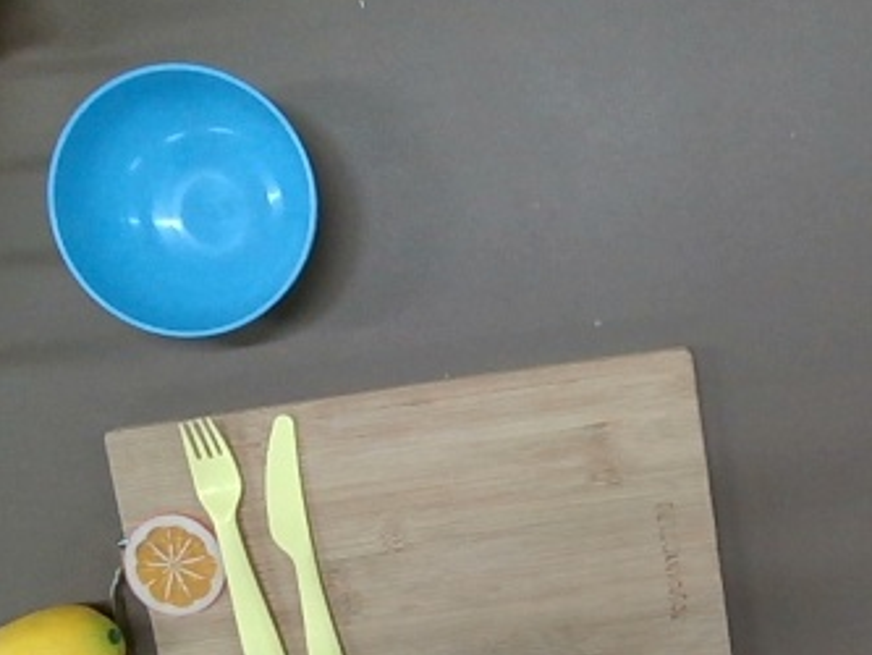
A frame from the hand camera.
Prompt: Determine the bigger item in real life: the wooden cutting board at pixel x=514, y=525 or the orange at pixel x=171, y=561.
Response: the wooden cutting board

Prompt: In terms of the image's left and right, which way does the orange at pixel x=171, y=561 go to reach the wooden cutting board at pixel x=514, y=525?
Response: right

